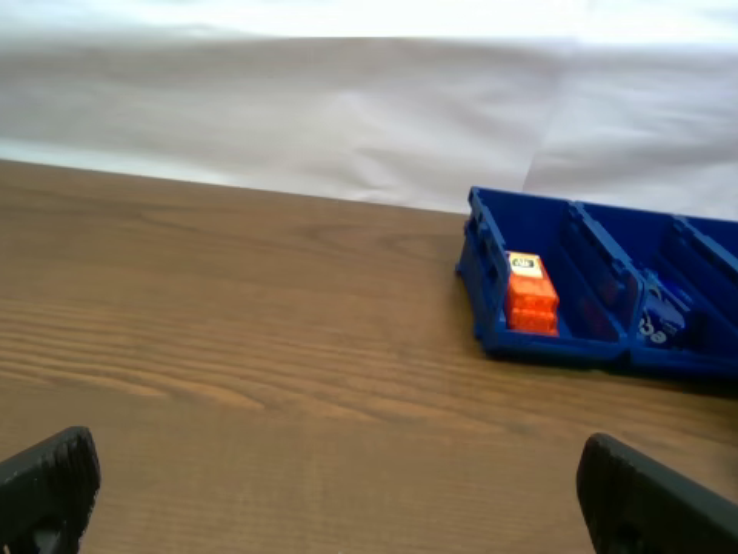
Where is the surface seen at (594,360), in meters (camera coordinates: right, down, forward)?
(0.170, 0.064, 0.393)

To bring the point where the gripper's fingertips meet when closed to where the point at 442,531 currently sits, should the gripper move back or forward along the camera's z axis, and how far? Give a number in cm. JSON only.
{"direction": "forward", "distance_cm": 17.1}

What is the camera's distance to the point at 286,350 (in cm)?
36.9

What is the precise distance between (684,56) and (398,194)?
0.328 m

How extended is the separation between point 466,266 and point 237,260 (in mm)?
217

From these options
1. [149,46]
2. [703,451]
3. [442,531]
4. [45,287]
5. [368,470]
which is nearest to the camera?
[442,531]

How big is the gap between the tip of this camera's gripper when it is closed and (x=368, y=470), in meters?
0.210

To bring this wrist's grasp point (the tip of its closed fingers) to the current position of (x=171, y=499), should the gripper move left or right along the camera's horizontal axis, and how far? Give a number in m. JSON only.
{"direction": "left", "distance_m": 0.097}

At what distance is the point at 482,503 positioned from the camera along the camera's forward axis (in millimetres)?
286

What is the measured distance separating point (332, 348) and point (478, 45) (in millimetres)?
362

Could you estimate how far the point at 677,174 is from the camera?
618 mm

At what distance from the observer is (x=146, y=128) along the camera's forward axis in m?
0.573

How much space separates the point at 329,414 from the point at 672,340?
0.289 metres

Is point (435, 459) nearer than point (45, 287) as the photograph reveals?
Yes

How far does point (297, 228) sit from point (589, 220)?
0.284 meters

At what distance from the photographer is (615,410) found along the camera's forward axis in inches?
14.61

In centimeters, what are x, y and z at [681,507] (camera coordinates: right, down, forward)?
(4.2, 3.1, 7.1)

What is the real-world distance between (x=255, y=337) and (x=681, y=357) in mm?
319

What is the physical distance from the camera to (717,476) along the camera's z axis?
0.333 meters

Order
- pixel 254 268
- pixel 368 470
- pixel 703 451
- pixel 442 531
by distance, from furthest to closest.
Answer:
pixel 254 268, pixel 703 451, pixel 368 470, pixel 442 531

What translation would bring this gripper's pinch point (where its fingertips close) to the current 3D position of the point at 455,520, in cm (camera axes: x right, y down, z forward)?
(5.5, 9.7, 17.8)

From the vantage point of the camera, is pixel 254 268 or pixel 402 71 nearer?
pixel 254 268

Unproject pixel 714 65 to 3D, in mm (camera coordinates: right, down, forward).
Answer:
(361, -222, 551)

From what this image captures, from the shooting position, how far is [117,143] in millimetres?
583

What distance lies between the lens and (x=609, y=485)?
0.280 feet

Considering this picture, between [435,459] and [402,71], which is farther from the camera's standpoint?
[402,71]

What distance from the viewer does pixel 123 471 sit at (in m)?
0.262
